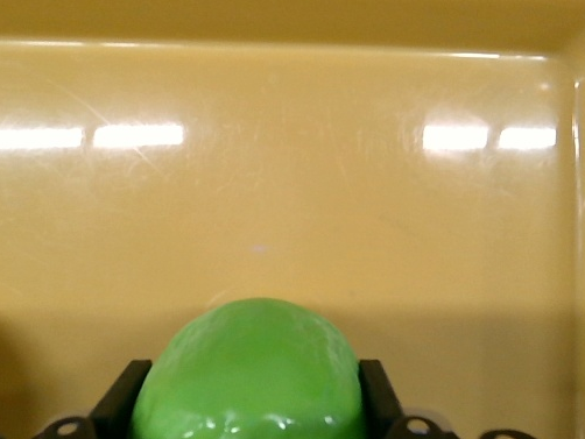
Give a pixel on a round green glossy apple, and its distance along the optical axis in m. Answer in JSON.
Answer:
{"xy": [246, 404], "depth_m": 0.118}

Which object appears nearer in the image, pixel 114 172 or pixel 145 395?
pixel 145 395

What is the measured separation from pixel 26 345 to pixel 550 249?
223 mm

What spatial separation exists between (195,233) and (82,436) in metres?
0.092

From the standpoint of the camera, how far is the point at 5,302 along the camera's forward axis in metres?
0.178

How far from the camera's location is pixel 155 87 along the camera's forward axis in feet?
0.608

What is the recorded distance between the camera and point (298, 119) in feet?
0.622

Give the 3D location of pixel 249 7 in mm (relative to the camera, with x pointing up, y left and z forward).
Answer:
(80, 16, 170)

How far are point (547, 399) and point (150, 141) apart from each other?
0.656 ft

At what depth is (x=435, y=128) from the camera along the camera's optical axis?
0.194 m

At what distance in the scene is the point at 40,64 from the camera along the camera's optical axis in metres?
0.182

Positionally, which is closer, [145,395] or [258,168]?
[145,395]

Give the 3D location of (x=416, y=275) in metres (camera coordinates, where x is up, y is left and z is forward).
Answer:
(-0.024, -0.052, 0.191)

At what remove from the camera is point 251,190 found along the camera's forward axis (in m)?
0.187

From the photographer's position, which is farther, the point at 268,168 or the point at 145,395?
the point at 268,168

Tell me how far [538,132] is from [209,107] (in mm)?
141

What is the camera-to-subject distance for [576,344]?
0.641 ft

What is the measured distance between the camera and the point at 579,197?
0.197 m
